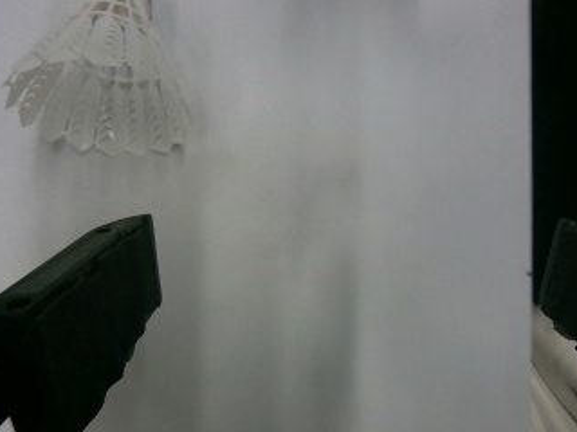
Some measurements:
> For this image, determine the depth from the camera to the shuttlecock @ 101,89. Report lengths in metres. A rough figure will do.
0.18 m.
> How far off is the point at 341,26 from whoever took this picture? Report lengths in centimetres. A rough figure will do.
19 cm.
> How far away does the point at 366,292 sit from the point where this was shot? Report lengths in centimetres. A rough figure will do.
19 cm.
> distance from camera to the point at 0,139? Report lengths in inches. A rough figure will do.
7 in.
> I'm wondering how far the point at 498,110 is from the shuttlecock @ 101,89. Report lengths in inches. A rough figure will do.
8 in.
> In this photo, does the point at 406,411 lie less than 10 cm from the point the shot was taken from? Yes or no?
No.
